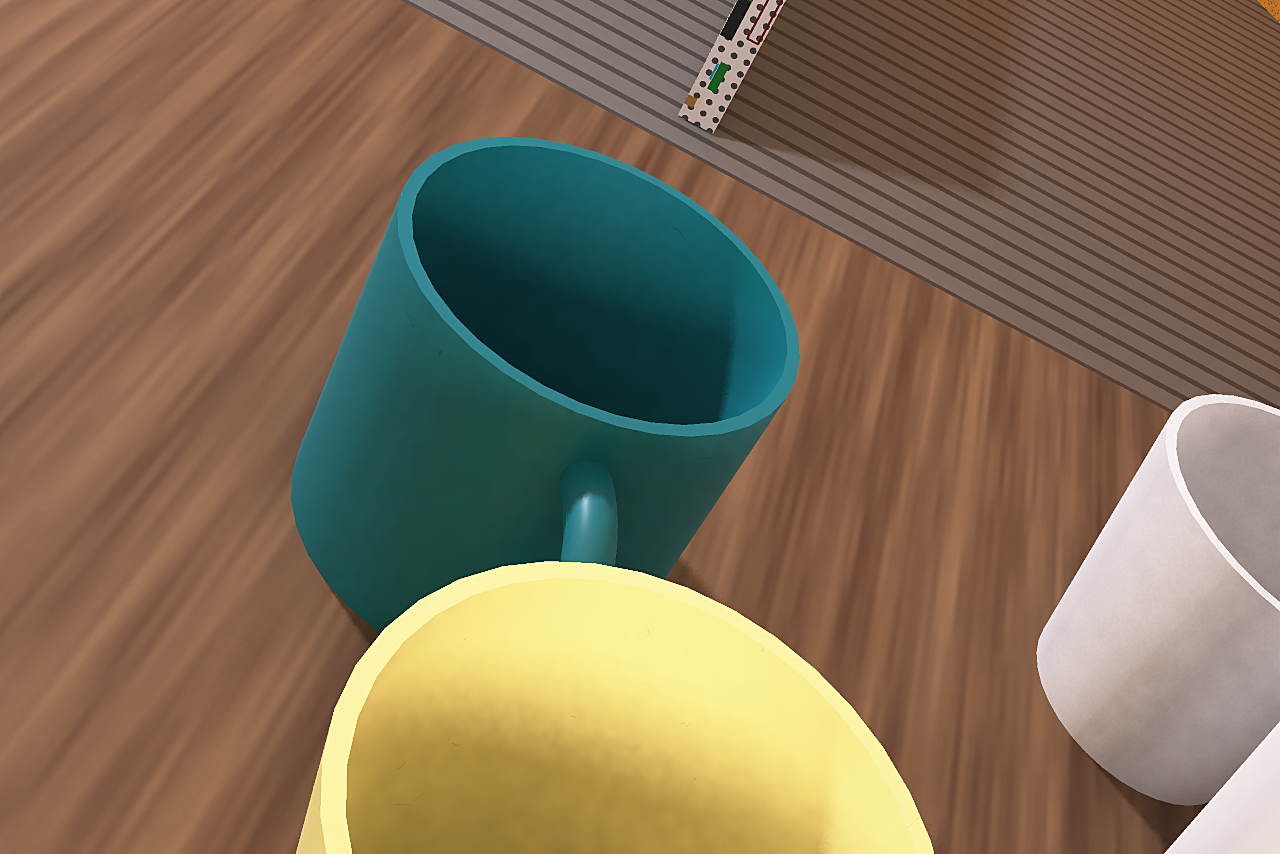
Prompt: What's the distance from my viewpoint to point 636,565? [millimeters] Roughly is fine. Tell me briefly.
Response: Approximately 321 millimeters.

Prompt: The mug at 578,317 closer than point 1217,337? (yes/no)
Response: yes

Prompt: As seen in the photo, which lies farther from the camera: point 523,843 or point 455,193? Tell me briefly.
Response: Point 455,193 is further away.

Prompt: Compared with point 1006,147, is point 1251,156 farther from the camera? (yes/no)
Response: yes

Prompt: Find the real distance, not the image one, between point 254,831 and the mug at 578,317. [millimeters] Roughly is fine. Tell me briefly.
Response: Straight line: 147 millimeters.

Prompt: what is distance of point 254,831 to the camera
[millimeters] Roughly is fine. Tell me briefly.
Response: That's 287 millimeters.

